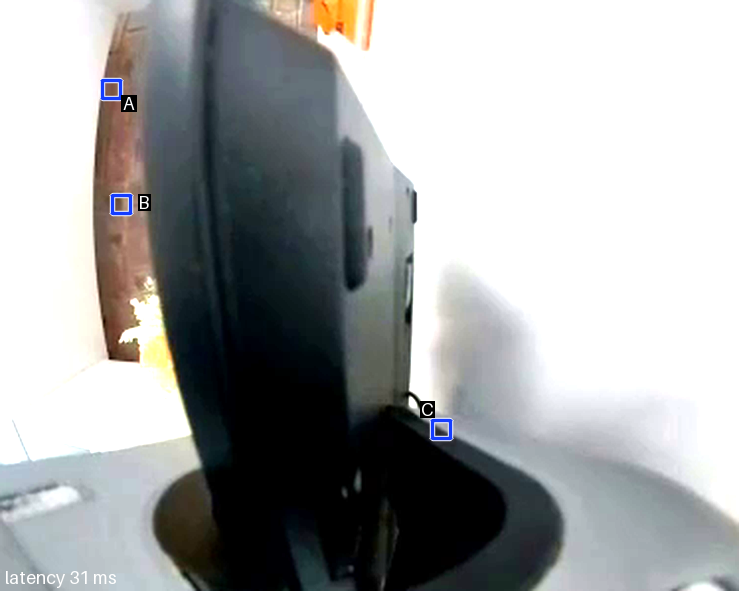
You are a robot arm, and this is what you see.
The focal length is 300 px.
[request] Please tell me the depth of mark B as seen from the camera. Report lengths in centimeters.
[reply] 49.2 cm
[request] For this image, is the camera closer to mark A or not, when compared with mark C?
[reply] no
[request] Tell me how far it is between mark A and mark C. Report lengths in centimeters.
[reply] 82.6 cm
